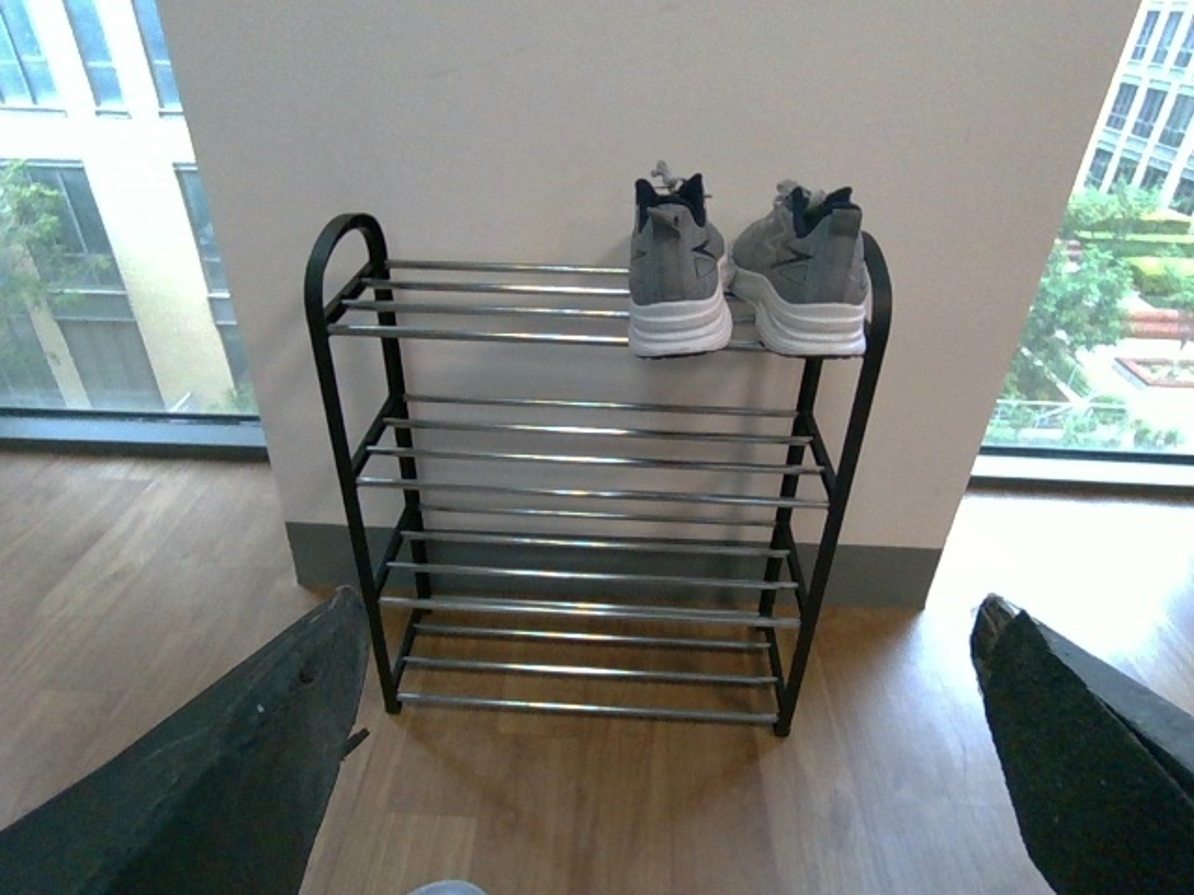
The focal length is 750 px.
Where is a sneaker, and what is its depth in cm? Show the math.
Location: (803, 278)
Edges: (801, 189), (801, 355)
Apparent size = 355 - 189 = 166 px
True size: about 12.7 cm
Distance = focal length * true size / apparent size = 750 * 12.7 / 166 = 57.4 cm
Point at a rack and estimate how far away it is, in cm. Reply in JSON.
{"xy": [610, 511], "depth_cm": 91.6}
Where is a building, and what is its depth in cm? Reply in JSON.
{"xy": [138, 334], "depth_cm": 136.9}
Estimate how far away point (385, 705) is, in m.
0.92
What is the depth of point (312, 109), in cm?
71.4
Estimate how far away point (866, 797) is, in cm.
82.4
